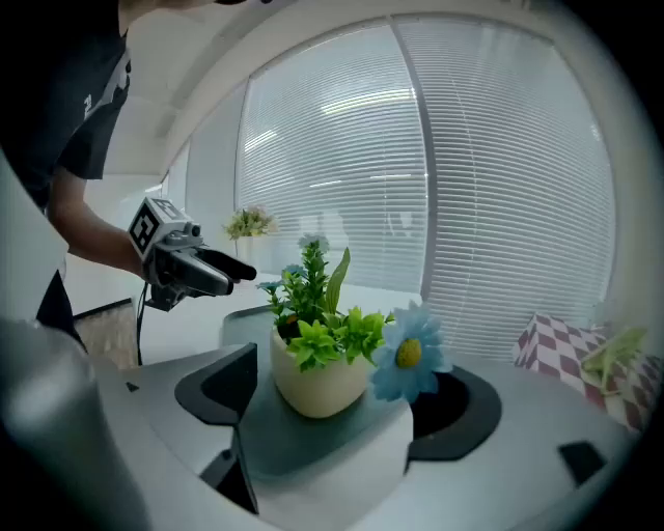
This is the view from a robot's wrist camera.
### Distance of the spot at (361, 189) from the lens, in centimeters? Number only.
57.0

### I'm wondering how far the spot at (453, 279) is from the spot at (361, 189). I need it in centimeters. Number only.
49.9

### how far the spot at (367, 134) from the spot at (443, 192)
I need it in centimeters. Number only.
36.5

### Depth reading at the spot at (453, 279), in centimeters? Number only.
50.3

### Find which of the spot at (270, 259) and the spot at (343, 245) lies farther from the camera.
spot at (270, 259)

